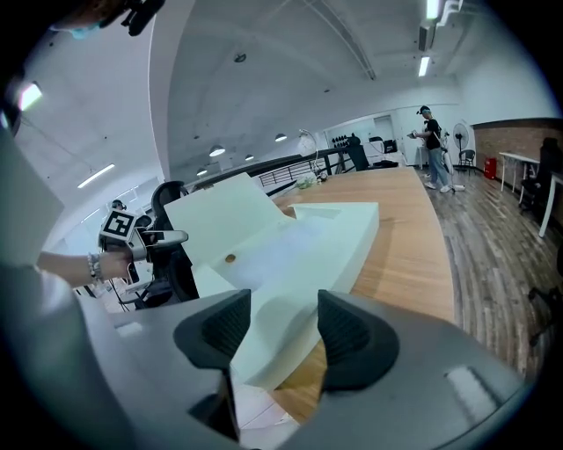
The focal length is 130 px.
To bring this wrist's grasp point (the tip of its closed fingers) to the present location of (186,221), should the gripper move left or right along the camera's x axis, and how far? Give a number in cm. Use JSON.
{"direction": "left", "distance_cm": 26.5}

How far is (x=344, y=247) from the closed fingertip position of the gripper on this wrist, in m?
0.10

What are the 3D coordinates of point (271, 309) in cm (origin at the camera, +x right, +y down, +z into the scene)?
(-0.9, 8.4, 11.7)

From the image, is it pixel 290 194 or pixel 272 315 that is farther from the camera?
pixel 290 194

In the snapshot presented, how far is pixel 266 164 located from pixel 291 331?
1.02m

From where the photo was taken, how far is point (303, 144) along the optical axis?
2.752ft

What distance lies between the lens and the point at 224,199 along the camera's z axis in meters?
0.41

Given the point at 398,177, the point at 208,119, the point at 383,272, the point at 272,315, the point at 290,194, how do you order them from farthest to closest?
the point at 208,119 > the point at 290,194 > the point at 398,177 > the point at 383,272 > the point at 272,315

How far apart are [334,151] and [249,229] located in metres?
1.85

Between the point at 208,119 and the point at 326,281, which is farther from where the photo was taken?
the point at 208,119

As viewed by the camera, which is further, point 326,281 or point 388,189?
point 388,189

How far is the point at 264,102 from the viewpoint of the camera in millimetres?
3482

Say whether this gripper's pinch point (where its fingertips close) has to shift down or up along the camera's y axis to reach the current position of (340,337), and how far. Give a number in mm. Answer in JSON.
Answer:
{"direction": "down", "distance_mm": 26}

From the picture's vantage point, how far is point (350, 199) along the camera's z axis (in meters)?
0.45

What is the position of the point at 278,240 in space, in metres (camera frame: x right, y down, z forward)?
(-0.006, 0.041, 0.328)

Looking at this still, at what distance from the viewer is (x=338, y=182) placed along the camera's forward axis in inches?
30.66

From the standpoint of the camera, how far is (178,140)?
3.09 meters

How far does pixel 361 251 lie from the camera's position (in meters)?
0.15

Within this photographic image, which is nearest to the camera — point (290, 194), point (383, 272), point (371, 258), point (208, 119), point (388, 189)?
point (383, 272)

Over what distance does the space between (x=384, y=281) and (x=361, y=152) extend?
2.40m

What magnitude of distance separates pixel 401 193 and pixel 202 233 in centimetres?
64.4

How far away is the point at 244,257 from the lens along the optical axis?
30.3 cm

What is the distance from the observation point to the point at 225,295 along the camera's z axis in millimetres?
92

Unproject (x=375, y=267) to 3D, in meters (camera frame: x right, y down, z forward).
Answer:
(0.142, 0.066, 0.170)

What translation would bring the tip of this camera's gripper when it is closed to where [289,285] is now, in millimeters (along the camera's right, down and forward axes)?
(16, 12, 26)

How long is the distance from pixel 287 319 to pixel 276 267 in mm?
135

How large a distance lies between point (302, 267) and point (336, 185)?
2.315 feet
